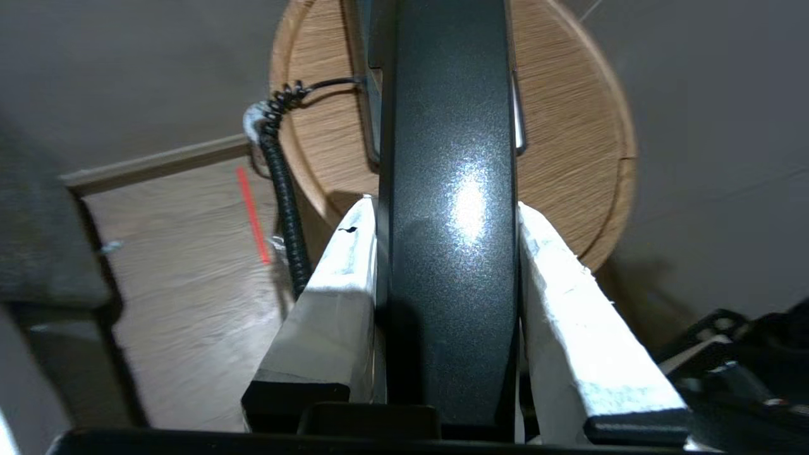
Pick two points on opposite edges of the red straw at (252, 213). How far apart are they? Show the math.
Physical span ≈ 23.9 cm
Edges: (239, 167), (266, 264)
Apparent span = sqrt((266 - 239)^2 + (264 - 167)^2) = 101 px
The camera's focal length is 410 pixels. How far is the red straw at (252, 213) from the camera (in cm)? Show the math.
Distance = focal length * physical span / apparent span = 410 * 23.9 / 101 = 97.0 cm
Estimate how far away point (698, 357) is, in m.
0.353
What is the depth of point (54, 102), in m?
0.557
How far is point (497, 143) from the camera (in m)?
0.106
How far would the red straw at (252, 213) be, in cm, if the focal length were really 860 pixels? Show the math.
Distance = focal length * physical span / apparent span = 860 * 23.9 / 101 = 203.5 cm
